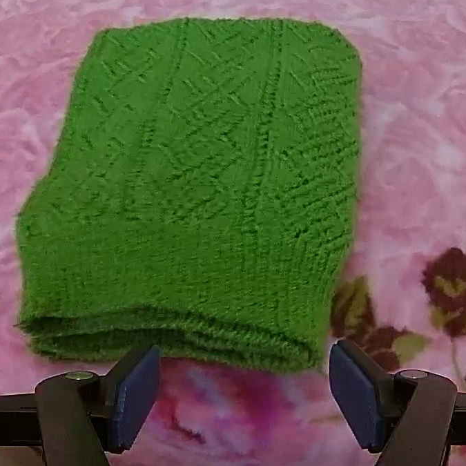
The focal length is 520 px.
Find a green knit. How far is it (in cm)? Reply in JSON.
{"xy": [199, 191], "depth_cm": 26.1}
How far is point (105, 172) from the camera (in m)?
0.28
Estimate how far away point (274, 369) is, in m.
0.24
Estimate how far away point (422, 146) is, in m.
0.35
